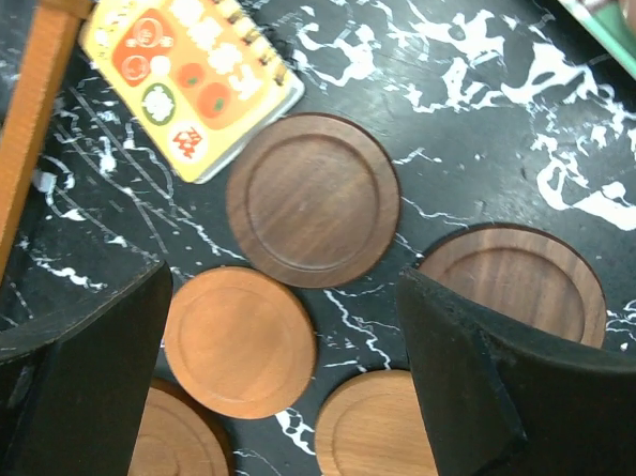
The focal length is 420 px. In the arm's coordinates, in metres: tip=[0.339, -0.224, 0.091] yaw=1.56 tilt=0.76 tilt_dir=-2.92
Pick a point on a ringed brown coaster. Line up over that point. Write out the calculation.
Ringed brown coaster: pixel (313, 195)
Going straight down, the gripper lands at: (311, 241)
Error right in the image ≈ 0.001 m
Error up in the image ≈ 0.023 m
Image right, in the arm's axes = (cos(yaw), sin(yaw)) = (cos(1.56), sin(1.56)) = (0.011, 1.000)
Image up, in the arm's axes = (-sin(yaw), cos(yaw)) = (-1.000, 0.011)
Move = error right × image right + error up × image up = 0.001 × (0.011, 1.000) + 0.023 × (-1.000, 0.011) = (-0.023, 0.001) m
New position = tip + move = (0.339, -0.224) + (-0.023, 0.001) = (0.316, -0.223) m
Length of the move = √((-0.023)² + 0.001²) = 0.023 m
Lined up before the move (within 0.02 m)? 0.023 ≥ 0.02, so no
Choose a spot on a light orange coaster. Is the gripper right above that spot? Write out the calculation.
Light orange coaster: pixel (240, 336)
Going straight down, the gripper lands at: (311, 241)
Error right in the image ≈ -0.039 m
Error up in the image ≈ -0.056 m
Image right, in the arm's axes = (cos(yaw), sin(yaw)) = (cos(1.56), sin(1.56)) = (0.011, 1.000)
Image up, in the arm's axes = (-sin(yaw), cos(yaw)) = (-1.000, 0.011)
Move = error right × image right + error up × image up = -0.039 × (0.011, 1.000) + (-0.056) × (-1.000, 0.011) = (0.056, -0.040) m
New position = tip + move = (0.339, -0.224) + (0.056, -0.040) = (0.395, -0.264) m
Length of the move = √(0.056² + (-0.040)²) = 0.069 m
Lined up (within 0.02 m)? 0.069 ≥ 0.02, so no
